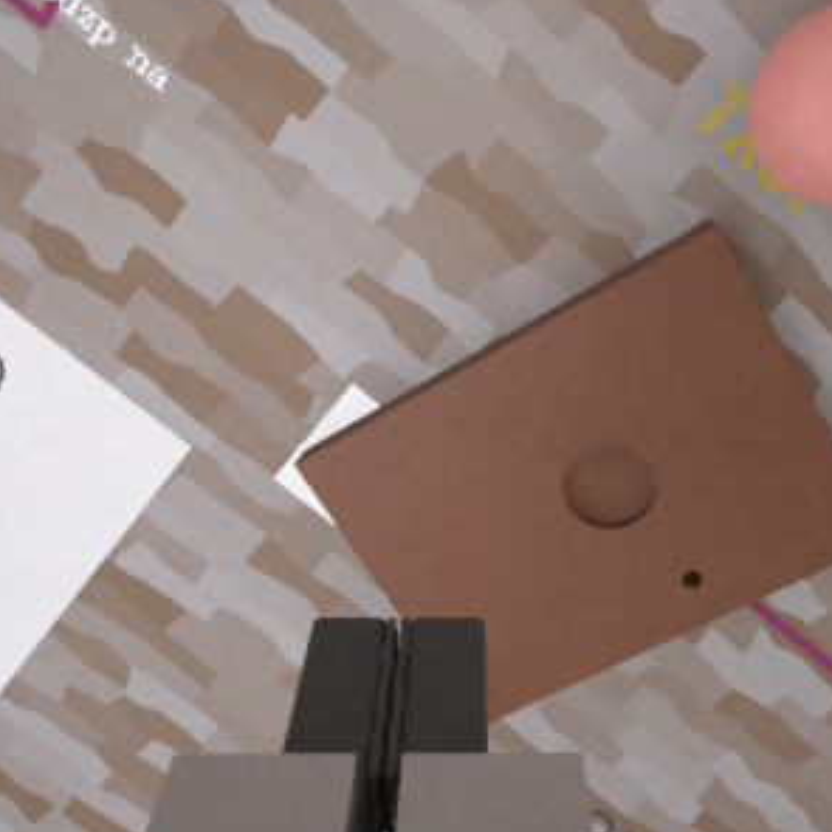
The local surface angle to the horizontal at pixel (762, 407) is 0°.
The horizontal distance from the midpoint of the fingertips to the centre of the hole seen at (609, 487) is 4 centimetres.
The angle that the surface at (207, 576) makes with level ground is 0°.
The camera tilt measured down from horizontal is 68°.
